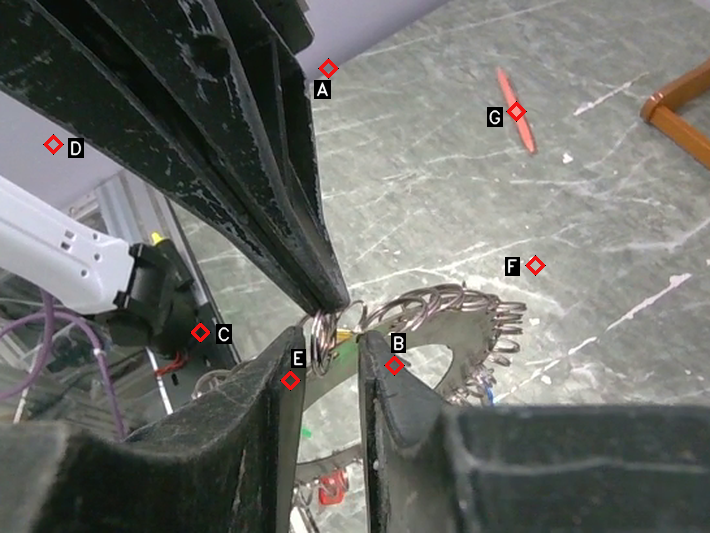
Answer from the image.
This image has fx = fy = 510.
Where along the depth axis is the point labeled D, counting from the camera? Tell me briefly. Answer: About 67.0 cm.
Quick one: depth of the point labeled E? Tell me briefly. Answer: Estimated at 12.7 cm.
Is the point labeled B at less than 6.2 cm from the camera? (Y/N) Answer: N
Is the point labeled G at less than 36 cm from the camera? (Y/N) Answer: N
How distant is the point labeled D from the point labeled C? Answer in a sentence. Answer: They're about 33.7 cm apart.
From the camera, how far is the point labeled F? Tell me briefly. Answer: Looks like 53.5 cm.
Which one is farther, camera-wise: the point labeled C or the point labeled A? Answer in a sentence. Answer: The point labeled A is deeper.
